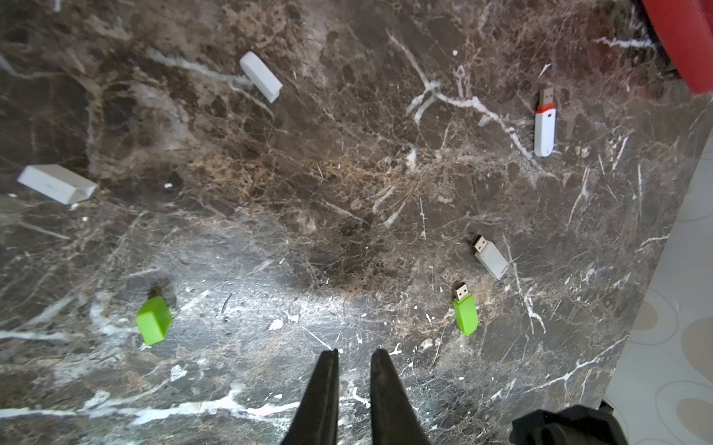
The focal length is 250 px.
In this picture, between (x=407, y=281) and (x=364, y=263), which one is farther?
(x=407, y=281)

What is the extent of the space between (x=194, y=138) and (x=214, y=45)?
45 millimetres

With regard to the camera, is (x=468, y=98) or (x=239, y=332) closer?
(x=239, y=332)

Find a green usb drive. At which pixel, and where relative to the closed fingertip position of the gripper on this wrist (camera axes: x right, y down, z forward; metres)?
(465, 314), offset (0.107, 0.032, 0.143)

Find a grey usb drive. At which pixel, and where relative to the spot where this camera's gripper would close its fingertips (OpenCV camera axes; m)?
[492,258], offset (0.132, -0.018, 0.141)

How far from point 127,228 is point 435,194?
200 millimetres

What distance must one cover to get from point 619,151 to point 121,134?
0.462 m

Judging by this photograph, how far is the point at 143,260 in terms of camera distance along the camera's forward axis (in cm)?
13.6

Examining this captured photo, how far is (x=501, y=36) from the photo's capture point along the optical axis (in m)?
0.193

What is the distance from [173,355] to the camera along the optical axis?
0.153 m

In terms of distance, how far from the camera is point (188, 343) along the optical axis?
154 mm

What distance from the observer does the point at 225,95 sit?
0.133 m

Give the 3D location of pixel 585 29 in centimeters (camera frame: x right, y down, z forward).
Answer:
(21.1, -16.4, 22.6)

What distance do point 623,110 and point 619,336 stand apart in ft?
1.190

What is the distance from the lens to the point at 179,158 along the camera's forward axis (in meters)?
0.132

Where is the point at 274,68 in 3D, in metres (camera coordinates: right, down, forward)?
(-0.044, -0.081, 0.139)

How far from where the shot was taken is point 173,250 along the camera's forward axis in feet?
0.459

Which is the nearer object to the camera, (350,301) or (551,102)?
(350,301)

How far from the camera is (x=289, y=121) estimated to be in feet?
0.486

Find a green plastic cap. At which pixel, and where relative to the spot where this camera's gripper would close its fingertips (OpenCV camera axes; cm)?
(153, 319), offset (-10.3, -0.3, 3.3)
